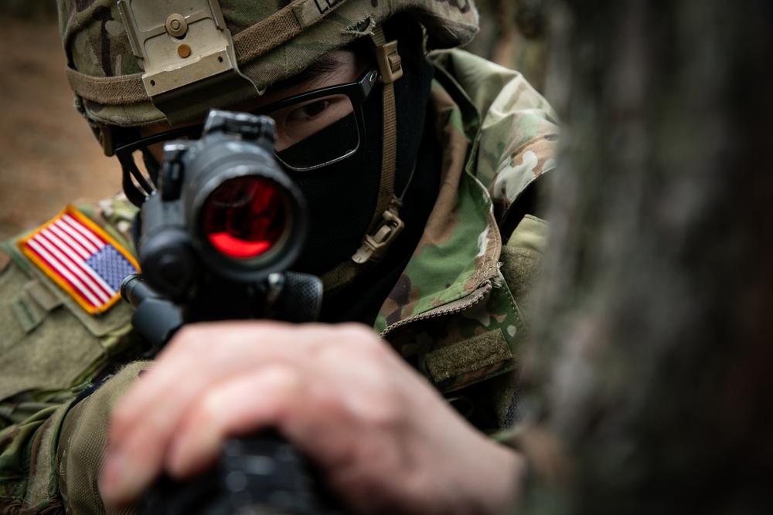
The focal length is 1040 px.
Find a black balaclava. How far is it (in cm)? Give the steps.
Pixel: (362, 169)
Edges: (311, 271), (420, 28)
Apparent span = sqrt((420 - 311)**2 + (271 - 28)**2) = 266 px
Physical span ~ 15.0 cm
Distance from the camera = focal length * physical span / apparent span = 1040 * 15.0 / 266 = 58.6 cm
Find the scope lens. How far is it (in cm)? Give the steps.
Pixel: (244, 217)
Edges: (210, 243), (279, 190)
Apparent span = sqrt((279 - 210)**2 + (243 - 190)**2) = 87 px
Physical span ~ 3.5 cm
Distance from the camera = focal length * physical span / apparent span = 1040 * 3.5 / 87 = 41.8 cm
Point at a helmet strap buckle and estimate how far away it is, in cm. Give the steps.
Pixel: (380, 236)
Edges: (360, 264), (399, 201)
Apparent span = sqrt((399 - 360)**2 + (264 - 201)**2) = 74 px
Physical span ~ 4.2 cm
Distance from the camera = focal length * physical span / apparent span = 1040 * 4.2 / 74 = 59.0 cm
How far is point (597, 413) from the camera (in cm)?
32.6
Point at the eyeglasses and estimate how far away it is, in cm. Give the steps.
Pixel: (296, 127)
Edges: (120, 160), (361, 113)
Apparent span = sqrt((361 - 120)**2 + (160 - 113)**2) = 246 px
Physical span ~ 13.3 cm
Distance from the camera = focal length * physical span / apparent span = 1040 * 13.3 / 246 = 56.2 cm
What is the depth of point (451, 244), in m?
0.585
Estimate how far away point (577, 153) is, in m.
0.332
